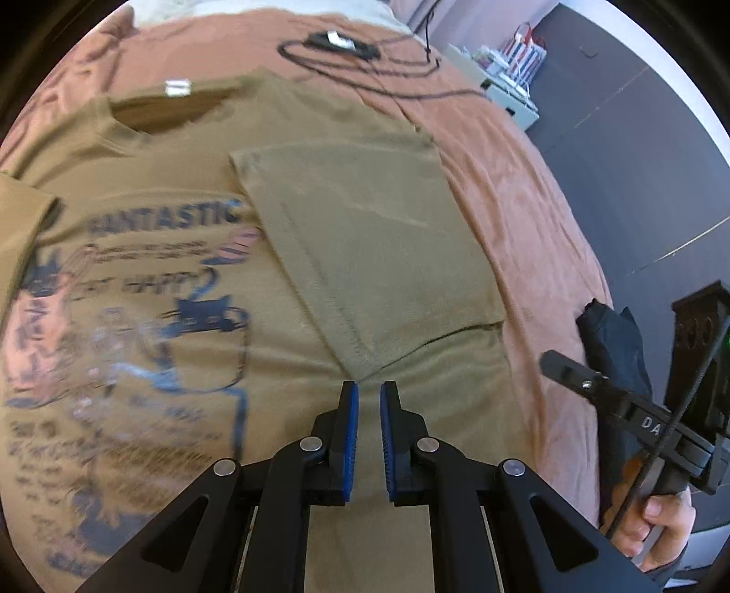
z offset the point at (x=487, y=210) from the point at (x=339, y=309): 8.7 centimetres
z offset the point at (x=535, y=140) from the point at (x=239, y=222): 85.2 centimetres
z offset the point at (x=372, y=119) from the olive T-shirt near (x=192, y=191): 8.2 centimetres
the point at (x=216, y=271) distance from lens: 14.0 centimetres
